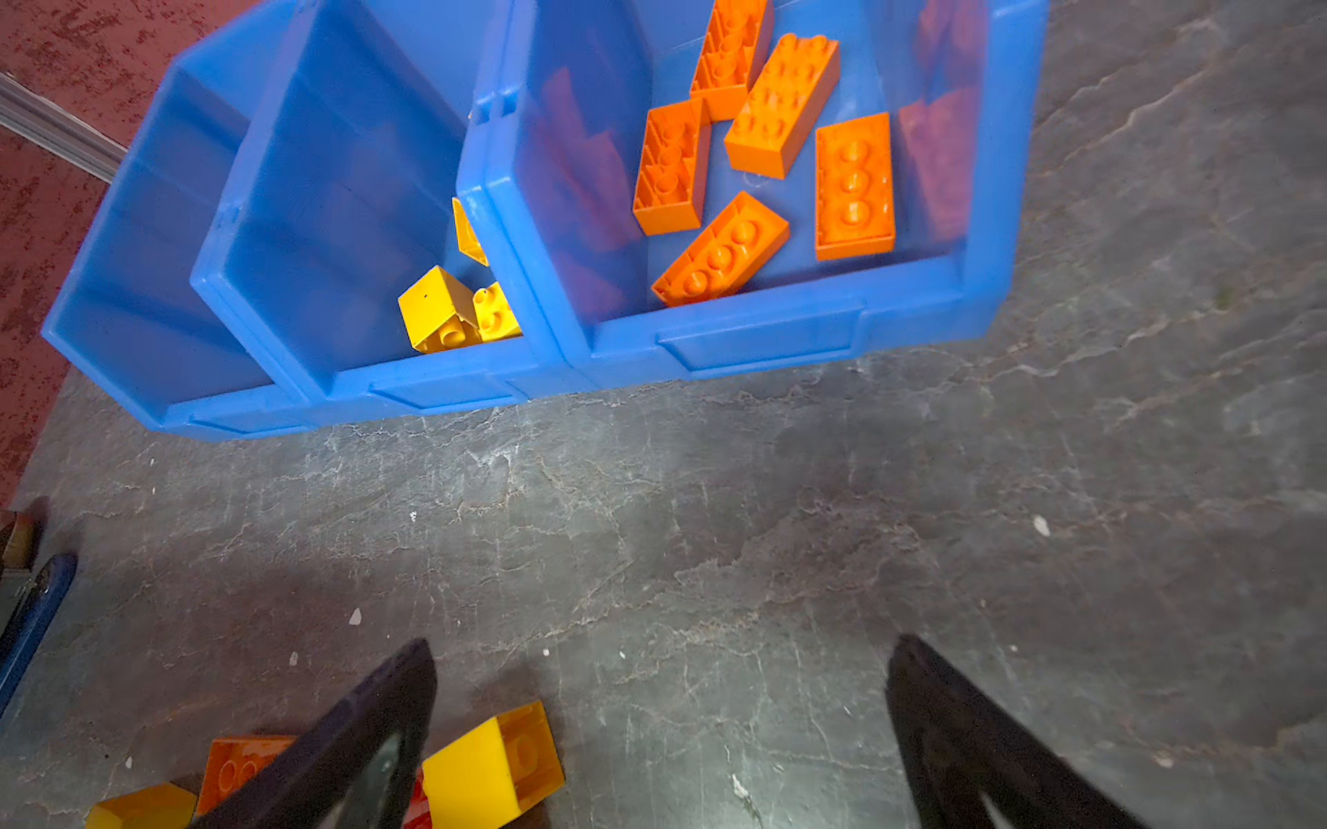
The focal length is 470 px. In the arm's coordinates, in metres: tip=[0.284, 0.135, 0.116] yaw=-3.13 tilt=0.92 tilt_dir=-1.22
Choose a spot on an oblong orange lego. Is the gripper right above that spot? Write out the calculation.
Oblong orange lego: at (854, 165)
Where the gripper would land: (757, 634)
Gap right in the picture ≈ 0.064 m
Gap up in the picture ≈ 0.183 m
Picture right, in the arm's axes = (cos(yaw), sin(yaw)) = (cos(-3.13), sin(-3.13)) = (-1.000, -0.012)
Picture up, in the arm's axes = (-sin(yaw), cos(yaw)) = (0.012, -1.000)
Move = gap right · picture right + gap up · picture up = 0.064 · (-1.000, -0.012) + 0.183 · (0.012, -1.000) = (-0.062, -0.184) m
New position = tip + move = (0.284, 0.135) + (-0.062, -0.184) = (0.222, -0.049) m
Distance to move = √((-0.062)² + (-0.184)²) = 0.194 m
Lined up (within 0.02 m)? 0.194 ≥ 0.02, so no
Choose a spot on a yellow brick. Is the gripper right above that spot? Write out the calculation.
Yellow brick: at (495, 772)
Where the gripper would land: (757, 634)
Gap right in the picture ≈ -0.096 m
Gap up in the picture ≈ -0.044 m
Picture right, in the arm's axes = (cos(yaw), sin(yaw)) = (cos(-3.13), sin(-3.13)) = (-1.000, -0.012)
Picture up, in the arm's axes = (-sin(yaw), cos(yaw)) = (0.012, -1.000)
Move = gap right · picture right + gap up · picture up = -0.096 · (-1.000, -0.012) + (-0.044) · (0.012, -1.000) = (0.095, 0.045) m
New position = tip + move = (0.284, 0.135) + (0.095, 0.045) = (0.379, 0.180) m
Distance to move = √(0.095² + 0.045²) = 0.105 m
Lined up (within 0.02 m)? 0.105 ≥ 0.02, so no
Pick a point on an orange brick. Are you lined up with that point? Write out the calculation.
Orange brick: at (790, 93)
Where the gripper would land: (757, 634)
Gap right in the picture ≈ 0.042 m
Gap up in the picture ≈ 0.227 m
Picture right, in the arm's axes = (cos(yaw), sin(yaw)) = (cos(-3.13), sin(-3.13)) = (-1.000, -0.012)
Picture up, in the arm's axes = (-sin(yaw), cos(yaw)) = (0.012, -1.000)
Move = gap right · picture right + gap up · picture up = 0.042 · (-1.000, -0.012) + 0.227 · (0.012, -1.000) = (-0.039, -0.228) m
New position = tip + move = (0.284, 0.135) + (-0.039, -0.228) = (0.245, -0.093) m
Distance to move = √((-0.039)² + (-0.228)²) = 0.231 m
Lined up (within 0.02 m)? 0.231 ≥ 0.02, so no
